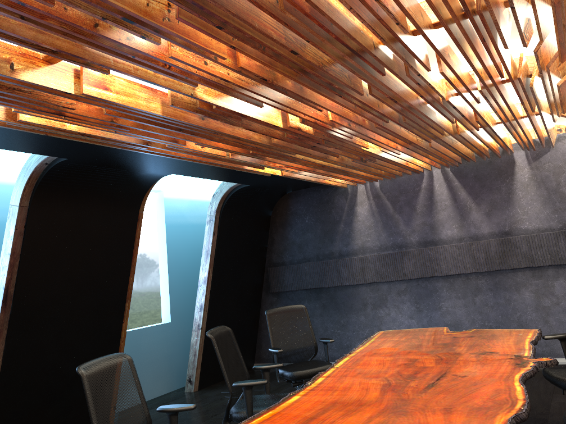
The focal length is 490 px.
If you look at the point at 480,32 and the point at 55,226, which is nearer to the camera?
the point at 480,32

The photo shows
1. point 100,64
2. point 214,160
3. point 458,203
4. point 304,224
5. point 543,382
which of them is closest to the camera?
point 100,64

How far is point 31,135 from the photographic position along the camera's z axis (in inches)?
165

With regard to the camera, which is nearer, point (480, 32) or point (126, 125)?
point (480, 32)

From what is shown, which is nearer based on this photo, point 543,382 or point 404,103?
point 404,103

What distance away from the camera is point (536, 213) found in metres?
7.18

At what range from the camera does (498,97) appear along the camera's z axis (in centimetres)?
457

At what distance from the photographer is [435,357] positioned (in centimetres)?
431

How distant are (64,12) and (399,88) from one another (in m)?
2.65

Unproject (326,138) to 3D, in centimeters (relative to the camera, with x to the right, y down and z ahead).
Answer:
(45, -76, 506)

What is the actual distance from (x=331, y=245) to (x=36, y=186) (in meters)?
5.04

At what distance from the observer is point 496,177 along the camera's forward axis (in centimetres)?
746

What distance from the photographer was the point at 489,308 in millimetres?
7495

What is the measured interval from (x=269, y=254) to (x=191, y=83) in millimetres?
6547

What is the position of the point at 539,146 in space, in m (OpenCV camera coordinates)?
(3.76, -0.95, 7.16)

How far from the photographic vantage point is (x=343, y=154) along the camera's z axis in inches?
233

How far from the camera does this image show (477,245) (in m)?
7.57

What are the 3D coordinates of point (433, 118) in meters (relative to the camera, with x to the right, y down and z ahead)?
(1.51, -0.93, 4.84)

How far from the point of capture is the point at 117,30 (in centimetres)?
249

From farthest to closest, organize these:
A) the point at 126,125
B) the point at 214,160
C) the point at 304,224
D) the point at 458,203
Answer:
the point at 304,224
the point at 458,203
the point at 214,160
the point at 126,125

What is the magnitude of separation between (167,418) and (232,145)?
13.0 ft

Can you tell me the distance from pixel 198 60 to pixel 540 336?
4021mm

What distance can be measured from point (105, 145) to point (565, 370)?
4.38 m
